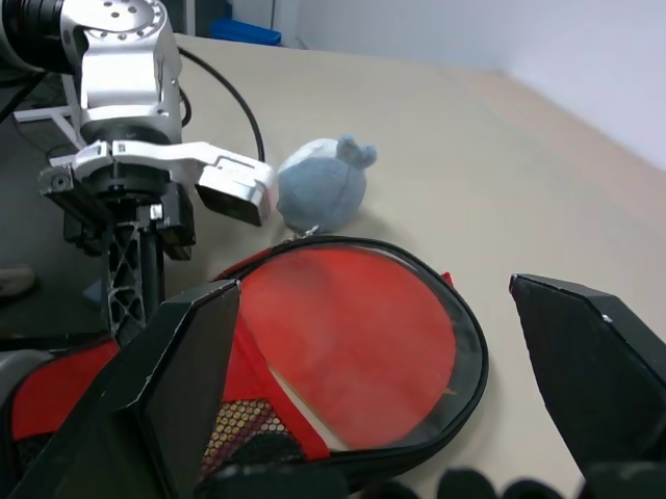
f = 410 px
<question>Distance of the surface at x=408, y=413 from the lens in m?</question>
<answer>approximately 0.236 m</answer>
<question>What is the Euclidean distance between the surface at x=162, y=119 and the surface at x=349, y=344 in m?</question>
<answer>approximately 0.178 m</answer>
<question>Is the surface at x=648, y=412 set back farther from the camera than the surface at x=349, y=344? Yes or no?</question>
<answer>no</answer>
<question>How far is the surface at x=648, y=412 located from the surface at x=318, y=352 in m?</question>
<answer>approximately 0.203 m</answer>
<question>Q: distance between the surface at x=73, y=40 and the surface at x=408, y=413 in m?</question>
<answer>approximately 0.305 m</answer>
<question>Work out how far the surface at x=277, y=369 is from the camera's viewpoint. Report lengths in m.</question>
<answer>approximately 0.238 m</answer>
